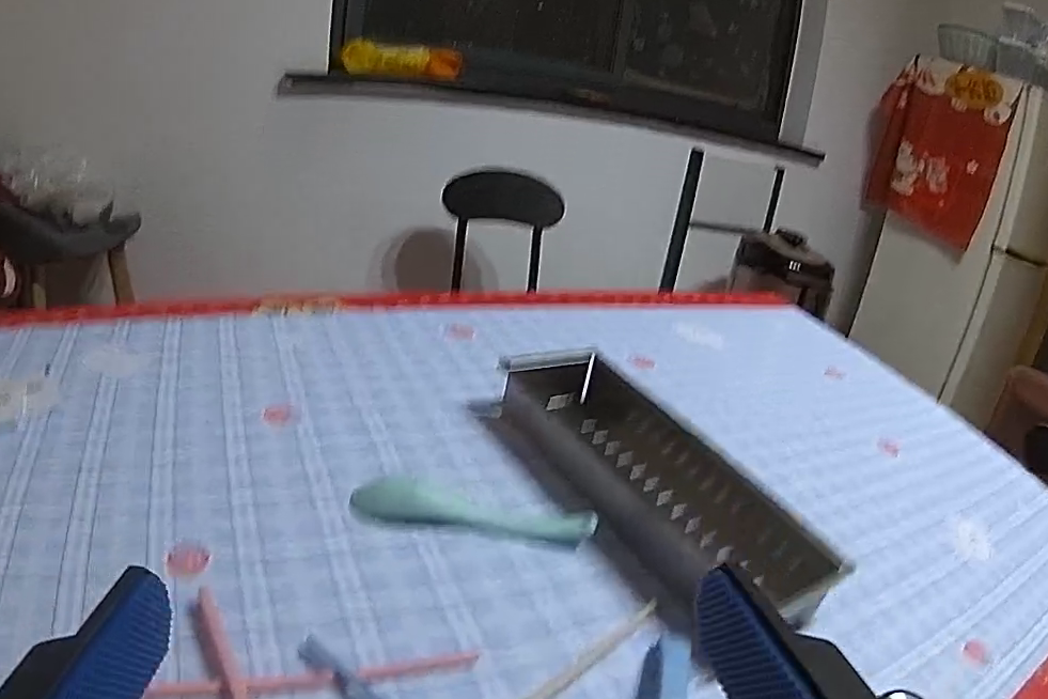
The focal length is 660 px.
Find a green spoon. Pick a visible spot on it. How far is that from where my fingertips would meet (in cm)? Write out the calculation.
Where the fingertips would meet: at (433, 563), depth ≈ 13.1 cm
Green spoon: at (395, 498), depth ≈ 39.3 cm
Ahead = object depth - fingertip depth = 39.3 - 13.1 = 26.2 cm
Right of the fingertips ≈ -2.3 cm
Down from the fingertips ≈ 2.9 cm
Straight-line distance = √(ahead² + right² + down²) = √(26.2² + (-2.3)² + 2.9²) = 26.5 cm
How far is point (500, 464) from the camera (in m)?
0.458
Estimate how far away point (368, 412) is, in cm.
49.9
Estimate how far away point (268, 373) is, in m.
0.533
